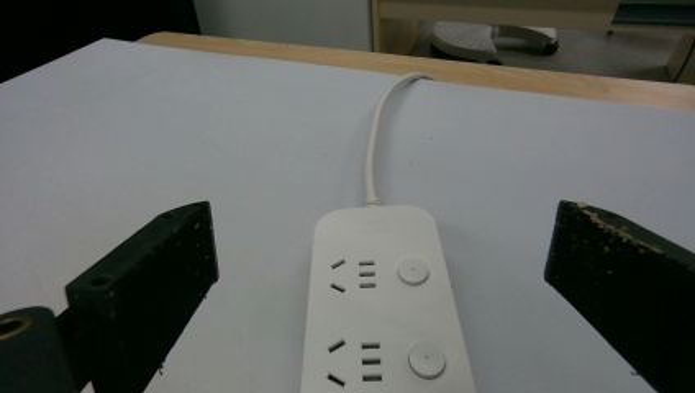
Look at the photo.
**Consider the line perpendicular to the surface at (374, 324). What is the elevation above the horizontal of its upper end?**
Roughly 89 deg

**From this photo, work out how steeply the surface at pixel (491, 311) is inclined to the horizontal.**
Roughly 0 deg

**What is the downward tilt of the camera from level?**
Roughly 43 deg

